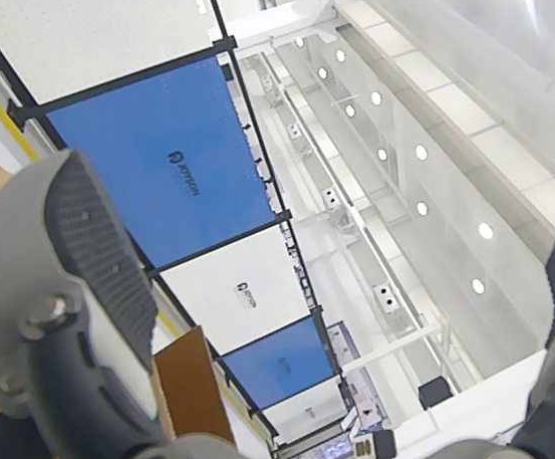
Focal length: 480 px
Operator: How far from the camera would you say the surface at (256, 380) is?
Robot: Maybe 492.1 cm.
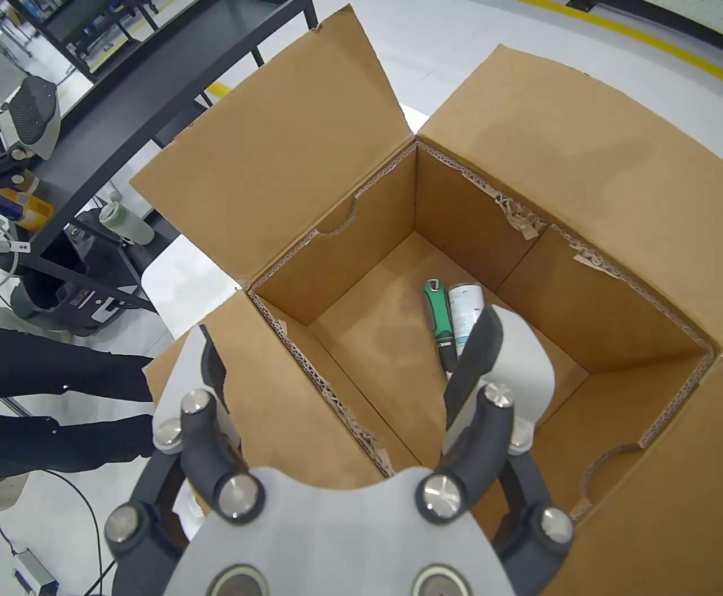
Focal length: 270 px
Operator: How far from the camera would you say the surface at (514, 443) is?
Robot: Maybe 7.7 cm.
